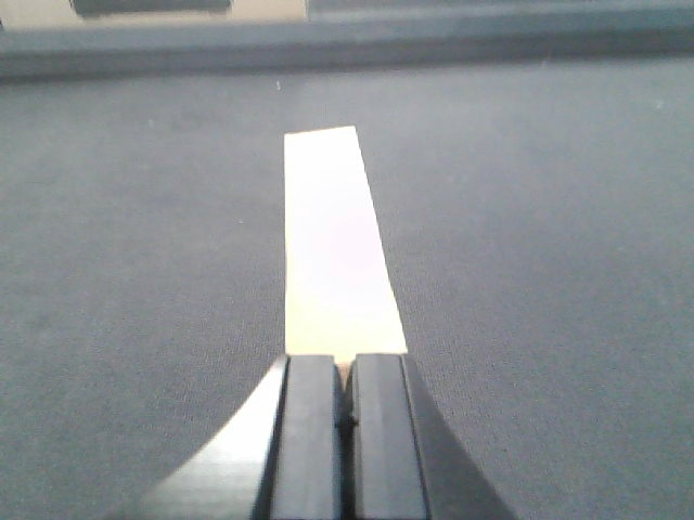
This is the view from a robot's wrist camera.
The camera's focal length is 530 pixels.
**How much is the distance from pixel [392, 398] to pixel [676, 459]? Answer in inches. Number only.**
13.7

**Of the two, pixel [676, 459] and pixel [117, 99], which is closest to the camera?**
pixel [676, 459]

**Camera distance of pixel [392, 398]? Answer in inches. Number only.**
3.7

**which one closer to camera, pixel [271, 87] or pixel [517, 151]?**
pixel [517, 151]

